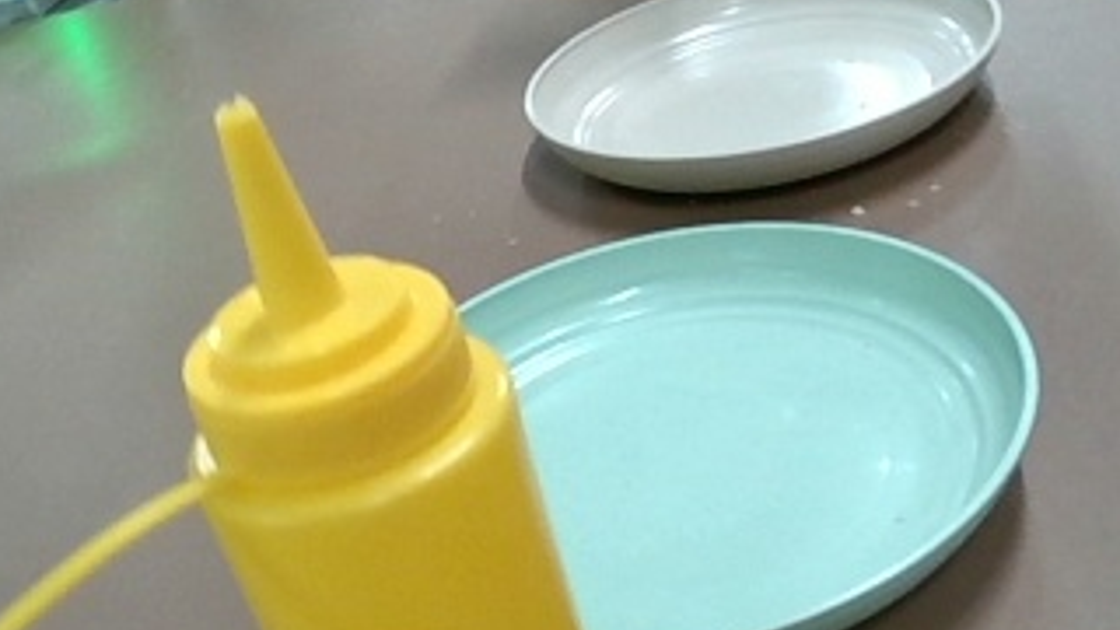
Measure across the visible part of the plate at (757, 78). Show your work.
Real span ~ 19.3 cm
Opposite edges: (539, 134), (1000, 18)
Span in pixels = sqrt((1000 - 539)**2 + (134 - 18)**2) = 475 px
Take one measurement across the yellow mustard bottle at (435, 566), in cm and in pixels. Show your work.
Real span ~ 4.3 cm
Opposite edges: (255, 620), (547, 534)
Span in pixels = sqrt((547 - 255)**2 + (620 - 534)**2) = 304 px
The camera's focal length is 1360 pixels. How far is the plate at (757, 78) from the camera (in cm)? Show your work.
Depth = focal length * real span / span in pixels = 1360 * 19.3 / 475 = 55.3 cm
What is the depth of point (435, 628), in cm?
18.7
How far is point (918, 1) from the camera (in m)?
0.587
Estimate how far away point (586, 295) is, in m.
0.447
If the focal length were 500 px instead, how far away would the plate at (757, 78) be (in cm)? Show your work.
Depth = focal length * real span / span in pixels = 500 * 19.3 / 475 = 20.3 cm
